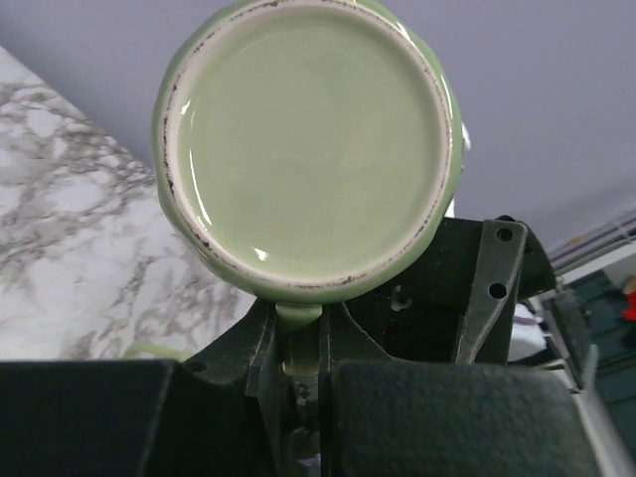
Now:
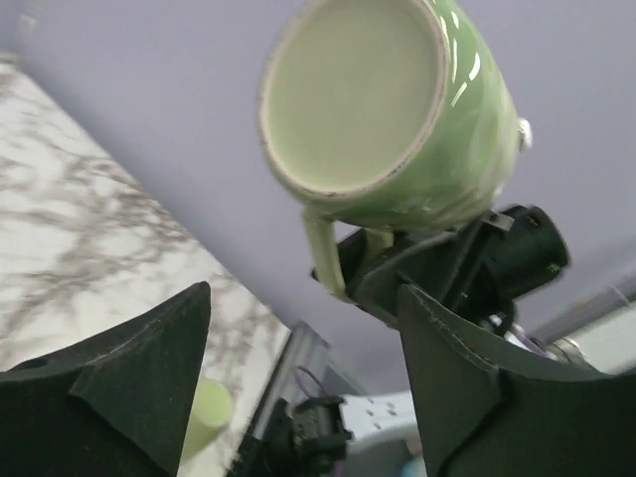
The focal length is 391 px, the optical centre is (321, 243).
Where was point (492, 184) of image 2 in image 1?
moved
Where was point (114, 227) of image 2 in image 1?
[64, 174]
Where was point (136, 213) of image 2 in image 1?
[88, 154]
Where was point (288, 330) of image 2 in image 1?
hidden
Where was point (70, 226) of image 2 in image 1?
[6, 179]
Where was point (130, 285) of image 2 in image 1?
[94, 245]
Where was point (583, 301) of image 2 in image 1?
[581, 235]
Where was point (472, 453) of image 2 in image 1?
on the gripper
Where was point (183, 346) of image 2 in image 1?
on the gripper
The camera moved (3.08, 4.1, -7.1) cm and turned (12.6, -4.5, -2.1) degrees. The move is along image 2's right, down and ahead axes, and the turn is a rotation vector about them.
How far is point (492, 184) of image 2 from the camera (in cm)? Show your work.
In image 1: it moved, so can't triangulate
Depth by eye ~ 15.9 cm
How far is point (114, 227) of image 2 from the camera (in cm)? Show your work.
In image 1: (64, 174)
Lens distortion: small
Without the rotation = (64, 174) rotated by (-12.6, 4.5, 2.1) degrees = (111, 254)
Shift in y = 254 - 227 = 27 px
Pixels from centre = 254 - 243 = 11 px
Depth = (focal length * move down - pixels from centre * move ahead) / shift = (391 * 4.1 - 11 * (-7.1)) / 27 = (1603.1 - (-78.1)) / 27 = 1681.2 / 27 = 62.3 cm
